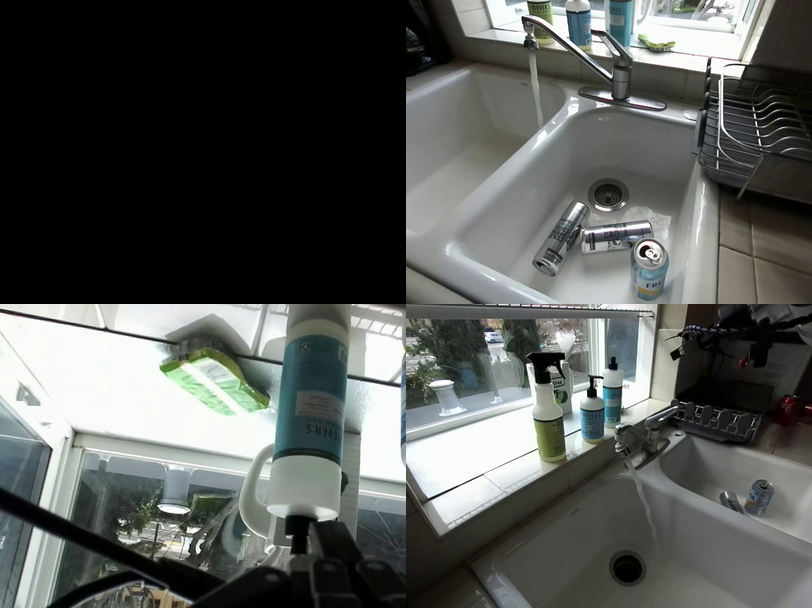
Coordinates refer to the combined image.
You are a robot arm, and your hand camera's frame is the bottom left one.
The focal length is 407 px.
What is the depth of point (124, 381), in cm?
49.7
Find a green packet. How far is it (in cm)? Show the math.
Location: (215, 380)
Opposite edges: (175, 346), (260, 410)
Size in the image = √((260 - 175)² + (410 - 346)²) = 106 px
Real size ≈ 12.2 cm
Distance from the camera = focal length × real size / size in the image = 407 × 12.2 / 106 = 46.8 cm
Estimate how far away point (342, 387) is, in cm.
35.1
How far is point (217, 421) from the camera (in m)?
0.57
